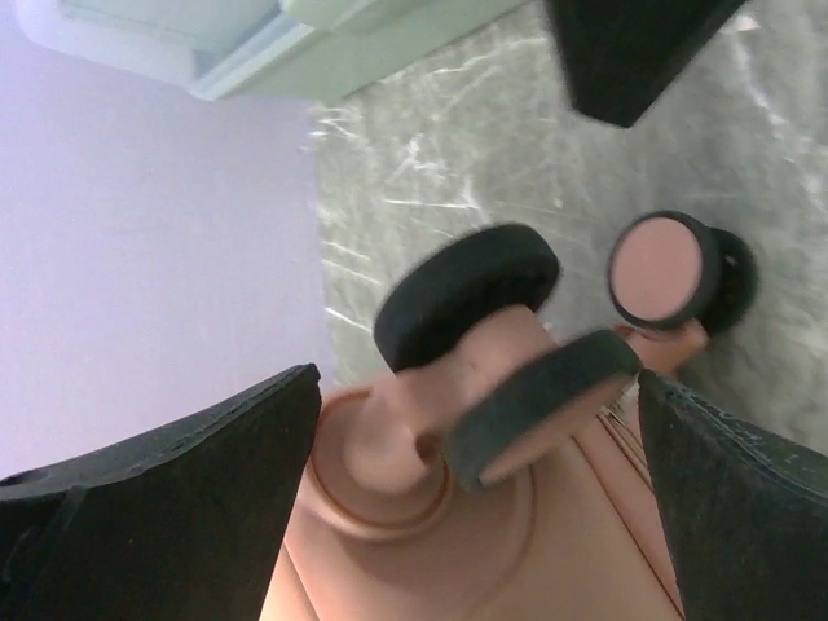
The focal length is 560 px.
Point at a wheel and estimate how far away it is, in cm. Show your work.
Location: (493, 272)
Opposite edges: (375, 335), (550, 249)
Apparent span = sqrt((550 - 375)^2 + (335 - 249)^2) = 195 px
Physical span: about 5.0 cm
Distance = focal length * physical span / apparent span = 560 * 5.0 / 195 = 14.4 cm
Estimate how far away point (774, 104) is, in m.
0.258
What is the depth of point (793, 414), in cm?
26.7
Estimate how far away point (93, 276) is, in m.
0.397
